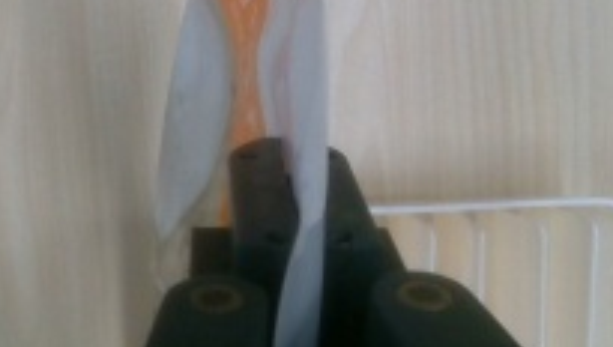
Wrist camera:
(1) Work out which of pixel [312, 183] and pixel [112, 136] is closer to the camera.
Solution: pixel [312, 183]
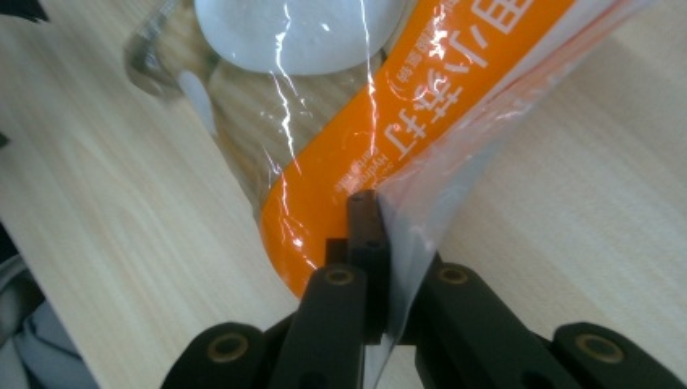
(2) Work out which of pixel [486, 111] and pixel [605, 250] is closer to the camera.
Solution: pixel [486, 111]
